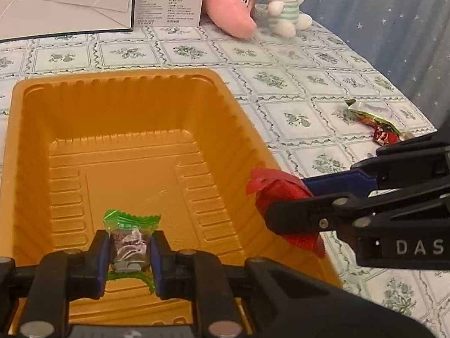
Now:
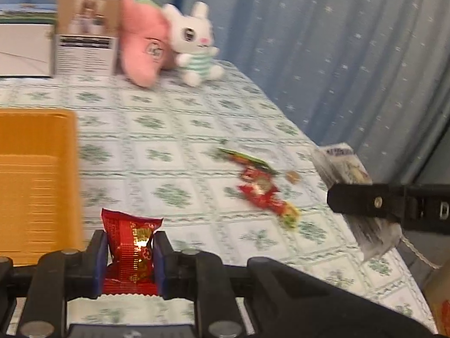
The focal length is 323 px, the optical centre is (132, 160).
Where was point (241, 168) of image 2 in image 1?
[371, 130]
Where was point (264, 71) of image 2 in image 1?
[327, 19]
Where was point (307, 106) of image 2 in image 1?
[369, 56]
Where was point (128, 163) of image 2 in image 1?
[274, 132]
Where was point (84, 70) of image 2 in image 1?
[167, 21]
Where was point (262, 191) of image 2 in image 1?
hidden
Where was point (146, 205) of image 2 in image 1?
hidden
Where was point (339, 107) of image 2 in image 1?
[395, 56]
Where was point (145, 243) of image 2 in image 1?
moved
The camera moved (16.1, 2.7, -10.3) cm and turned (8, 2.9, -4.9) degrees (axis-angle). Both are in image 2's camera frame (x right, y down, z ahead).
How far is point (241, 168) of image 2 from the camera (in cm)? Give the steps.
Match in image 1: (371, 130)
Lens distortion: too large to triangulate
Depth by eye ≈ 51.0 cm
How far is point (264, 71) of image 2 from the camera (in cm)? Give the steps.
Match in image 1: (327, 19)
Lens distortion: too large to triangulate
Depth by eye ≈ 98.5 cm
